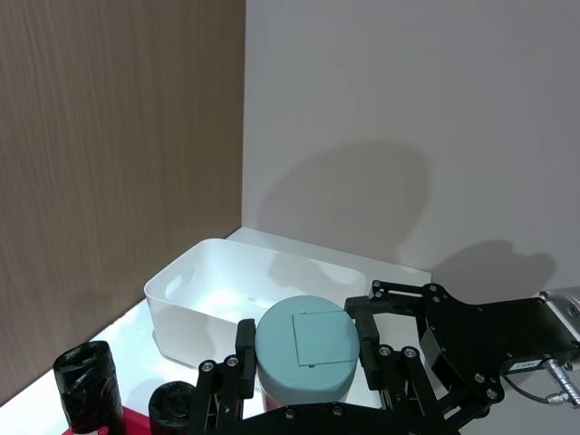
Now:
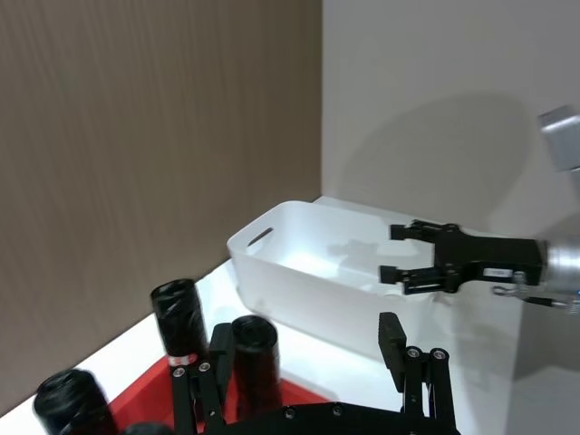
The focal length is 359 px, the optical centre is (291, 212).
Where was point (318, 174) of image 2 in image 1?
[238, 205]
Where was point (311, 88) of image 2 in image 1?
[232, 121]
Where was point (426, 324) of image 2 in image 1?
hidden
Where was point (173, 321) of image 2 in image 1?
[81, 394]
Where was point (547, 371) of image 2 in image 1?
hidden
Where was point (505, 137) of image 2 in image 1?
[409, 179]
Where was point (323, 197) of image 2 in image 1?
[243, 227]
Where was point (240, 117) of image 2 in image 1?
[159, 150]
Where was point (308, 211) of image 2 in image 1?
[229, 249]
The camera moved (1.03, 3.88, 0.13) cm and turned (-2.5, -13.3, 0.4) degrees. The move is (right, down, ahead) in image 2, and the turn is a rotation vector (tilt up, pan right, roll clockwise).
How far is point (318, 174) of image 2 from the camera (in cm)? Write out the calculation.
In image 1: (238, 205)
Lens distortion: small
Without the rotation = (238, 205) rotated by (2.5, 13.3, -0.4) degrees = (322, 189)
Shift in y = 189 - 174 = 15 px
Pixels from centre = 189 - 212 = -23 px
Depth = (focal length · move down - pixels from centre · move ahead) / shift = (359 · 3.88 - (-23) · 0.13) / 15 = (1392.92 - (-2.99)) / 15 = 1395.91 / 15 = 93.1 cm
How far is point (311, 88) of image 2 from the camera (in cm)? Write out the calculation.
In image 1: (232, 121)
Lens distortion: small
Without the rotation = (232, 121) rotated by (2.5, 13.3, -0.4) degrees = (315, 105)
Shift in y = 105 - 88 = 17 px
Pixels from centre = 105 - 212 = -107 px
Depth = (focal length · move down - pixels from centre · move ahead) / shift = (359 · 3.88 - (-107) · 0.13) / 17 = (1392.92 - (-13.91)) / 17 = 1406.83 / 17 = 82.8 cm
